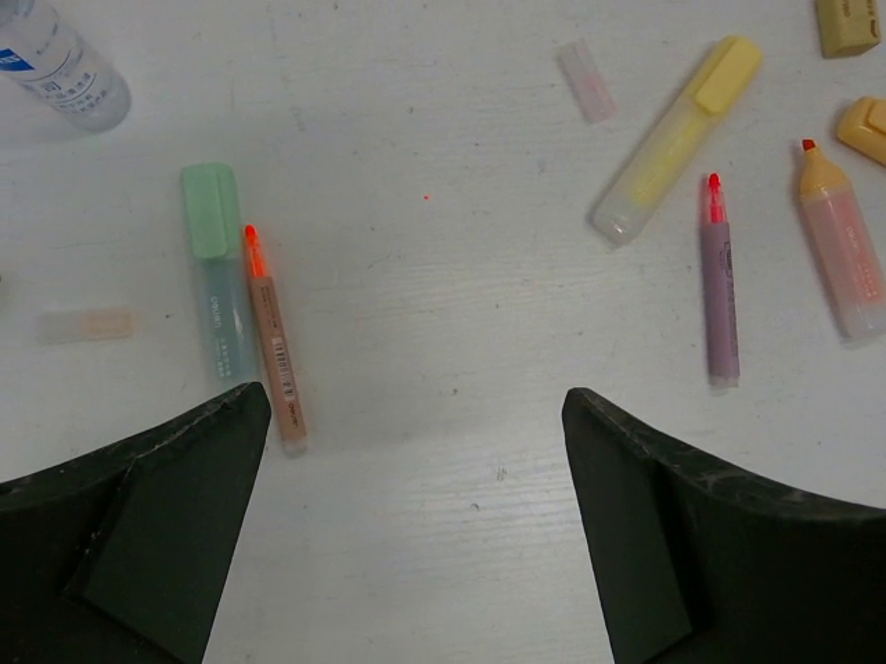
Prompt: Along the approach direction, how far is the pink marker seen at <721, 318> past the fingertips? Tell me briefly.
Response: 3.6 inches ahead.

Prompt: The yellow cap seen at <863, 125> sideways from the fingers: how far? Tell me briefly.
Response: Around 8.5 inches to the right.

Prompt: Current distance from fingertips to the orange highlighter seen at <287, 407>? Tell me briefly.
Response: 4.5 inches away.

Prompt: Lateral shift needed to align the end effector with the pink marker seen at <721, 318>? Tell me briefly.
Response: 5.7 inches to the right, roughly.

